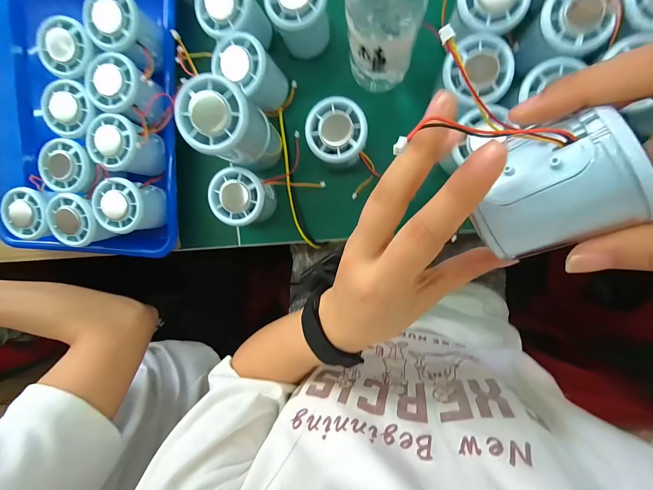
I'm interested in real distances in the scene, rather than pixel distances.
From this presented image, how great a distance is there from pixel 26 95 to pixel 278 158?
1.119 feet

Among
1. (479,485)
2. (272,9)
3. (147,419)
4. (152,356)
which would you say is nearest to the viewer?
(479,485)

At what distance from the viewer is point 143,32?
277mm

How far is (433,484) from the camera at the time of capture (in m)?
0.18

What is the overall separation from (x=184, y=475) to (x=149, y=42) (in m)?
0.40

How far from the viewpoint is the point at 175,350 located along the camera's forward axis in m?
0.51

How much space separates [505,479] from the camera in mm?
177

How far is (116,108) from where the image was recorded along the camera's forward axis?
10.86 inches

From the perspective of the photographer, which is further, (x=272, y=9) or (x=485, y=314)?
(x=485, y=314)

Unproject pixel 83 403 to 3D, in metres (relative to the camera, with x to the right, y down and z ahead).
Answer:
(-0.218, 0.142, 0.248)

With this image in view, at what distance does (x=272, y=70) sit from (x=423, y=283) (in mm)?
262

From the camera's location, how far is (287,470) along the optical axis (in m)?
0.20

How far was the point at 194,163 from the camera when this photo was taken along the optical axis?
0.38 meters

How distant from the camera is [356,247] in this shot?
0.16 m

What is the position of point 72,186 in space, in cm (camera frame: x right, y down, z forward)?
(-26.4, -6.0, 28.6)

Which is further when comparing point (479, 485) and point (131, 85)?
point (131, 85)

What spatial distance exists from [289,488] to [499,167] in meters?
0.23

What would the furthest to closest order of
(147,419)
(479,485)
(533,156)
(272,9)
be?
(147,419) > (272,9) > (479,485) > (533,156)

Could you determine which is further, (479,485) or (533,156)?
(479,485)

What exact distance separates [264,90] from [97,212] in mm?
215

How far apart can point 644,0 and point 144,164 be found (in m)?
0.47

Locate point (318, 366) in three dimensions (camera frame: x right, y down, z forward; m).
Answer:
(-0.009, 0.136, 0.309)

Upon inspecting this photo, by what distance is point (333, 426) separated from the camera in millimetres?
229
